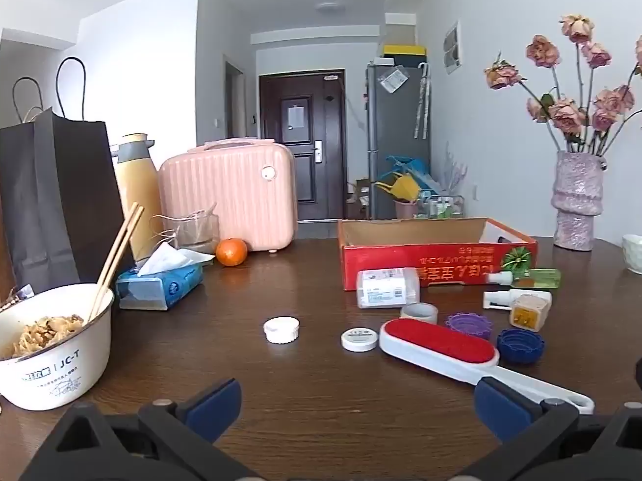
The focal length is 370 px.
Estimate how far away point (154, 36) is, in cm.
218.0
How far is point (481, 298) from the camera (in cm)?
52.6
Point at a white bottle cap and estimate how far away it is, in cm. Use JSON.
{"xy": [280, 329], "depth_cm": 42.1}
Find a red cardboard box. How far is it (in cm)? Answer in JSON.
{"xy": [449, 252], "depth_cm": 54.9}
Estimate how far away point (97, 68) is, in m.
2.21
